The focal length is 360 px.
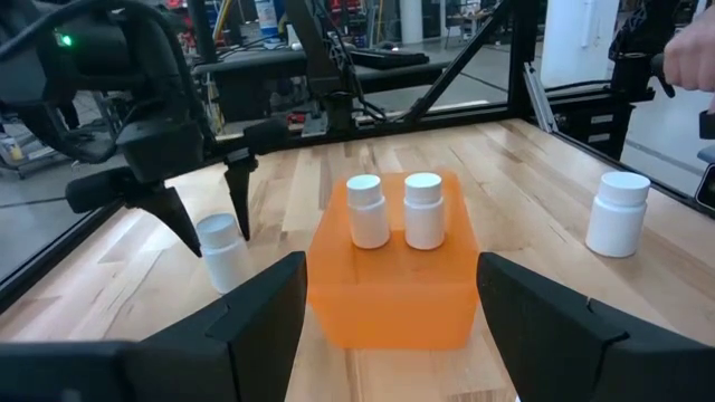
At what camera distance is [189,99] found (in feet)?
0.94

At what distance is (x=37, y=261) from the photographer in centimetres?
41.9

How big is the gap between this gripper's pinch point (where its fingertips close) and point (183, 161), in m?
0.21

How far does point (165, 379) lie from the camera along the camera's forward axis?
1.67 inches

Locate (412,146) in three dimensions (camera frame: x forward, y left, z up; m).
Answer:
(0.634, -0.091, 0.101)

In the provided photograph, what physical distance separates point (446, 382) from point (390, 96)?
28.27 inches

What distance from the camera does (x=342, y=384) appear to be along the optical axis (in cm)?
25.5

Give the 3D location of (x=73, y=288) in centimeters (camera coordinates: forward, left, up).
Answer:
(38.8, 31.2, -9.1)

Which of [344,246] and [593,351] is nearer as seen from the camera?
[593,351]

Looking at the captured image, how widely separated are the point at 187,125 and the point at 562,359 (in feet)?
0.86

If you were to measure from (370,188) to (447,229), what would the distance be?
9.9cm

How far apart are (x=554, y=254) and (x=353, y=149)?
1.327ft

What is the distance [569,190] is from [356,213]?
26.6 centimetres

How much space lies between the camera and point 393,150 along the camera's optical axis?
62.8 centimetres

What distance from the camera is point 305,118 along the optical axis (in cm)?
75.0

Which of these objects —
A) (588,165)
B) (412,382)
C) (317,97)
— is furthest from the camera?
(317,97)

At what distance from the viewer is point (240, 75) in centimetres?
93.7

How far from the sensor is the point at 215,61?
0.94 metres

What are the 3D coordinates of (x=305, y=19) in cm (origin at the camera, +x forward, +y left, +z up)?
(58.3, 8.9, 30.0)

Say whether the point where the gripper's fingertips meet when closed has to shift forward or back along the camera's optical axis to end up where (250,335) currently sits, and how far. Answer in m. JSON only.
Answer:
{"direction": "back", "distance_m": 0.044}

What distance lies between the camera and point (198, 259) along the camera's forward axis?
1.334ft

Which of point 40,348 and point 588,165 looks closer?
point 40,348

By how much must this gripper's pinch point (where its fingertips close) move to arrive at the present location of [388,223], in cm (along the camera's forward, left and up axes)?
(28.7, -2.0, -0.2)

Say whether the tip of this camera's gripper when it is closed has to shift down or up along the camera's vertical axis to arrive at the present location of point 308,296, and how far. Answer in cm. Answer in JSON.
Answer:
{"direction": "down", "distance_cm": 4.5}

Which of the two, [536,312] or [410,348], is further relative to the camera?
[410,348]

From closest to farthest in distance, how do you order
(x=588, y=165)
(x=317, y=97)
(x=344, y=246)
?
(x=344, y=246), (x=588, y=165), (x=317, y=97)

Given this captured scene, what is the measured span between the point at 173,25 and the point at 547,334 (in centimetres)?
32.7
